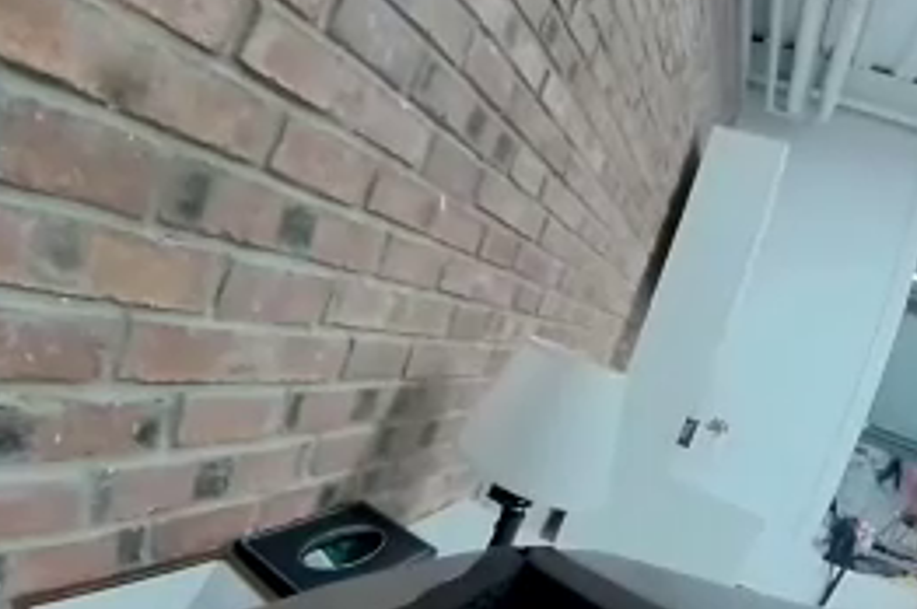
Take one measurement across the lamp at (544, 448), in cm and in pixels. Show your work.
True span ≈ 19.0 cm
Opposite edges: (464, 433), (611, 462)
Apparent span = √((611 - 464)² + (462 - 433)²) = 150 px
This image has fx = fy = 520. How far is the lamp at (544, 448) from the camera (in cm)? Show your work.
Distance from the camera = focal length · true span / apparent span = 520 · 19.0 / 150 = 65.9 cm
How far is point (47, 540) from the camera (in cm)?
28.3
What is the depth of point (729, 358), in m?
2.528
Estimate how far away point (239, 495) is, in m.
0.456
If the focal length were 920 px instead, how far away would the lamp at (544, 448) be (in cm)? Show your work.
Distance from the camera = focal length · true span / apparent span = 920 · 19.0 / 150 = 116.5 cm
